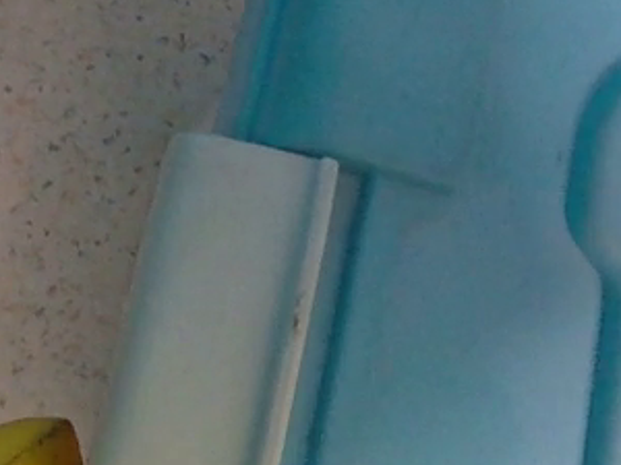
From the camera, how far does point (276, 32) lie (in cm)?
9.6

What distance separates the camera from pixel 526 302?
0.116 m

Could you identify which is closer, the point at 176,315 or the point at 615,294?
the point at 176,315

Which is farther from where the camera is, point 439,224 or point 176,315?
point 439,224

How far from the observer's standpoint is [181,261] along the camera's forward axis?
3.32 inches

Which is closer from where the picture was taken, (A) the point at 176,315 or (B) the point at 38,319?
(A) the point at 176,315

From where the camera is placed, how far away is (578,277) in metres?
0.122

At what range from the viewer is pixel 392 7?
10.0cm

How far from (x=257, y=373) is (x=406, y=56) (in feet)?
0.143

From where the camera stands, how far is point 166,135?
0.869ft

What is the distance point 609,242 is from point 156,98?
174 mm

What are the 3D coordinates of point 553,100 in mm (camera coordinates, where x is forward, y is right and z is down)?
(120, 38, -20)

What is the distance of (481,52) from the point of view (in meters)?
0.109

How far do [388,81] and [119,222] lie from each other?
0.567 ft

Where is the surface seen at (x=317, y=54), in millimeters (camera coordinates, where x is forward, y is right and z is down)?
(96, 1, -21)

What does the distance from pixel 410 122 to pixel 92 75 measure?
17.7 centimetres

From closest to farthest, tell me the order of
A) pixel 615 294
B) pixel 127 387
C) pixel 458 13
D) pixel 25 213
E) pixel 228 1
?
pixel 127 387, pixel 458 13, pixel 615 294, pixel 25 213, pixel 228 1

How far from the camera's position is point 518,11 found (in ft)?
0.375

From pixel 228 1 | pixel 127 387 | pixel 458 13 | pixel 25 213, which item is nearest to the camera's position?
pixel 127 387

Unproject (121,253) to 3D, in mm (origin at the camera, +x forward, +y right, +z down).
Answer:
(259, -57, 6)

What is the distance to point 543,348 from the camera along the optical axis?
118 millimetres
